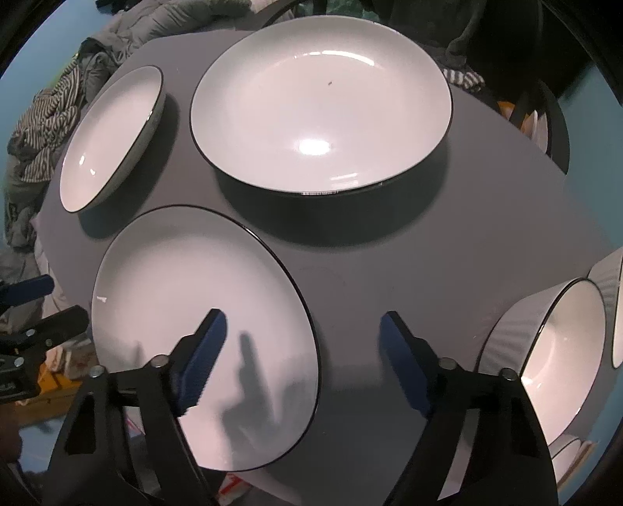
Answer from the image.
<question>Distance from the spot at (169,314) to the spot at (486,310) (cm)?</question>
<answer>I get 21.6 cm.</answer>
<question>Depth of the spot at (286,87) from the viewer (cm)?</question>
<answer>It's roughly 15.0 cm from the lens.</answer>
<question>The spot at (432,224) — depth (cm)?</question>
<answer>The depth is 13.9 cm.</answer>
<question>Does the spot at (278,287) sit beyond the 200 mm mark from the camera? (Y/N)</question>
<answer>N</answer>
